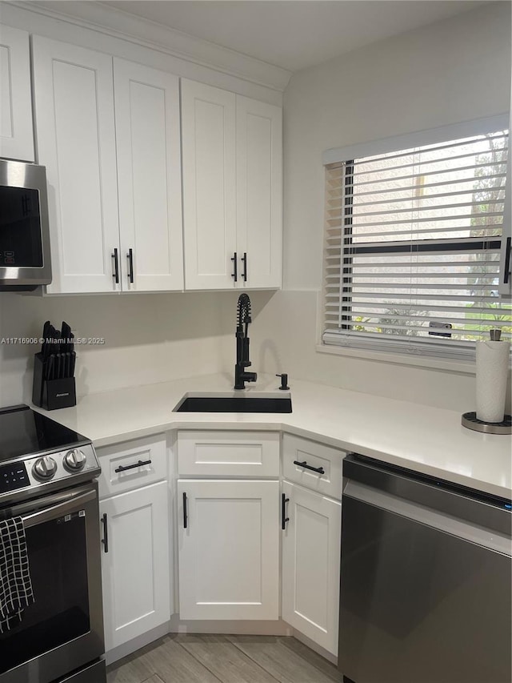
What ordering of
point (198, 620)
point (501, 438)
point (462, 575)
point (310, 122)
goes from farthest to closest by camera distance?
point (310, 122), point (198, 620), point (501, 438), point (462, 575)

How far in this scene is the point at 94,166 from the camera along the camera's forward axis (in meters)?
1.96

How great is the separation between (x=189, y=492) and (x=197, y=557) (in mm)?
282

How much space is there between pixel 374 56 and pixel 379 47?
0.04 metres

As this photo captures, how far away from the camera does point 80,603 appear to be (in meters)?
1.71

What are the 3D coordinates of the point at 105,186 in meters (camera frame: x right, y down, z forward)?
(-0.60, -0.62, 2.00)

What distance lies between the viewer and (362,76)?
2.29m

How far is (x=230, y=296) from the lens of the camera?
9.51ft

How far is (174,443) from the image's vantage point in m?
2.02

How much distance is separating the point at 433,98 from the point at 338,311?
1025mm

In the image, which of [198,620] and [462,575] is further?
[198,620]

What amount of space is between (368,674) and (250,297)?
73.2 inches

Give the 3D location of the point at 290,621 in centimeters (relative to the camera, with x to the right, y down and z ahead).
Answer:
(14, 114, 205)

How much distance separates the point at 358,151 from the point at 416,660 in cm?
203

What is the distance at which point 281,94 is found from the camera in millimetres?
2604

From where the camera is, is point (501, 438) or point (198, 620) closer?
point (501, 438)

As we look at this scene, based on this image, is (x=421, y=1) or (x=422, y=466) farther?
(x=421, y=1)

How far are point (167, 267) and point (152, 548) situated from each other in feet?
3.84

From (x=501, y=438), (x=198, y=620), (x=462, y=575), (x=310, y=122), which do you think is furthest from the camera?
(x=310, y=122)

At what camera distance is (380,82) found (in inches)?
87.8

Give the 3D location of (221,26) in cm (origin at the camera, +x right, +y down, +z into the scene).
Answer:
(-14, -127, 203)

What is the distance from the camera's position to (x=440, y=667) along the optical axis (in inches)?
59.1

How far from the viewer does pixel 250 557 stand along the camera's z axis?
2061 millimetres
